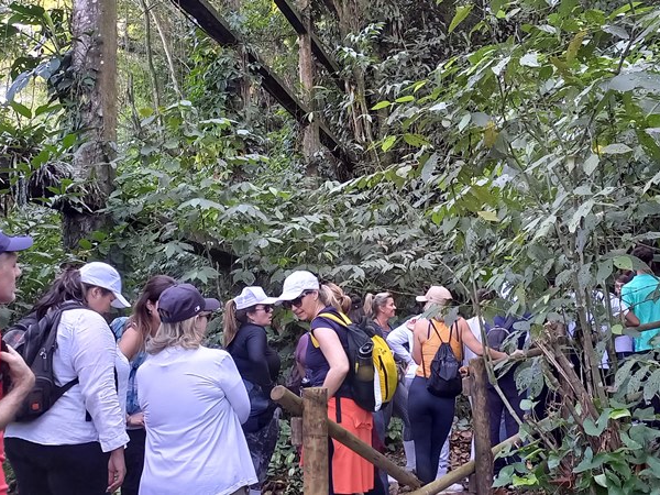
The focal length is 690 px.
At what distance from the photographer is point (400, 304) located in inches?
337

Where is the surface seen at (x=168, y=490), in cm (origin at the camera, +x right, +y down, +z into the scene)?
(-73, 110, 324)

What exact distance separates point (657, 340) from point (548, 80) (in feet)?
4.19

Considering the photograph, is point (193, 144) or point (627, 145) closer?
point (627, 145)

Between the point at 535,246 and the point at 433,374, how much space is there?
2088mm

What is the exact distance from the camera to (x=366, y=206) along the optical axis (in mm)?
7592

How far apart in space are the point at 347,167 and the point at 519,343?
21.0 feet

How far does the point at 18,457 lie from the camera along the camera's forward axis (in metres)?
3.27

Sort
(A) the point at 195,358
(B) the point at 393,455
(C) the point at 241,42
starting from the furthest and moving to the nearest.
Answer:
(C) the point at 241,42
(B) the point at 393,455
(A) the point at 195,358

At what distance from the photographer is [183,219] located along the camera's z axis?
6019 millimetres

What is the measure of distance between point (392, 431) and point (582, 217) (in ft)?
16.8

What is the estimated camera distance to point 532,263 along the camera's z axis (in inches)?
128

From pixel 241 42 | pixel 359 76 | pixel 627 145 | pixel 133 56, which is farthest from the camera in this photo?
pixel 133 56

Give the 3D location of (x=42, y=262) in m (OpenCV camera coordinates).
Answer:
(-2.12, 0.11, 5.36)

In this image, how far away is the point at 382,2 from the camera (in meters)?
12.0

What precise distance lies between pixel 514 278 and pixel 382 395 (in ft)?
4.77

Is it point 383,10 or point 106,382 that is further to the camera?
point 383,10

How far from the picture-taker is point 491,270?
11.9ft

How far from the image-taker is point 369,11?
39.5 ft

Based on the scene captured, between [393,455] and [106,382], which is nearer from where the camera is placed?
[106,382]

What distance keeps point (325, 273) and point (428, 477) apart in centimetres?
250

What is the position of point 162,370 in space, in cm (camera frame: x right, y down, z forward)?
(-77, 57, 331)

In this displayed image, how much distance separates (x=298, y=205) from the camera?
764 cm
